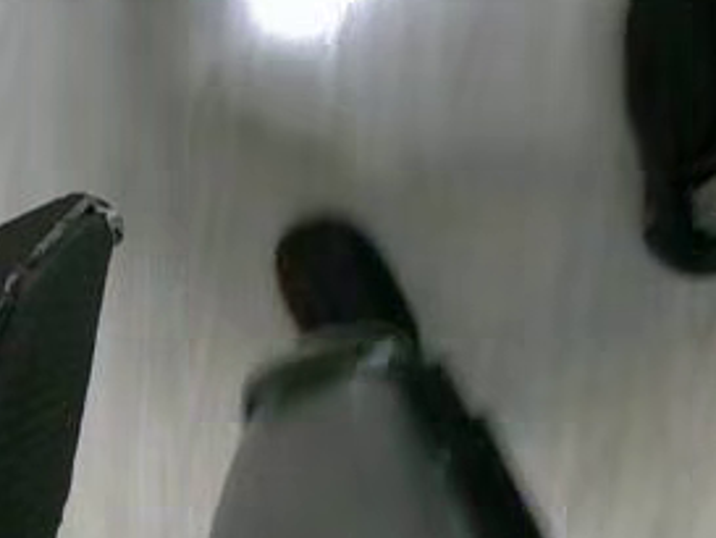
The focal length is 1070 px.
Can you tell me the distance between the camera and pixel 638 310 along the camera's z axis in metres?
0.710

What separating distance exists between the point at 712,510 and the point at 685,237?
227mm

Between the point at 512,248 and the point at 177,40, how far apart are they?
24.8 cm

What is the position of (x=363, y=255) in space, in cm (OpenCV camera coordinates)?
(0.3, -0.9, 64.7)

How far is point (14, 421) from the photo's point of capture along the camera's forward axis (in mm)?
84

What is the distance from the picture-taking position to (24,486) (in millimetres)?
88

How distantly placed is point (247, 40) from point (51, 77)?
0.120 meters

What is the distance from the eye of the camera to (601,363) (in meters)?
0.719

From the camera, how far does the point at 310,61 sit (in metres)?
0.645

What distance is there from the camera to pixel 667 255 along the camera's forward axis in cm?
65.4

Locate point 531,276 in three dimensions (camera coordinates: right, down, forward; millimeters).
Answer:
(111, 4, 697)

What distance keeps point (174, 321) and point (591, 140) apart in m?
0.287

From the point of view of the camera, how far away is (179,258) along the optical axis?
26.57 inches

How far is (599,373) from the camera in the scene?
28.37 inches

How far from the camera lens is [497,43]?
65.2 cm

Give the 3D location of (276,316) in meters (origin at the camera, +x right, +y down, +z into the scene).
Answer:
(-0.051, 0.028, 0.688)
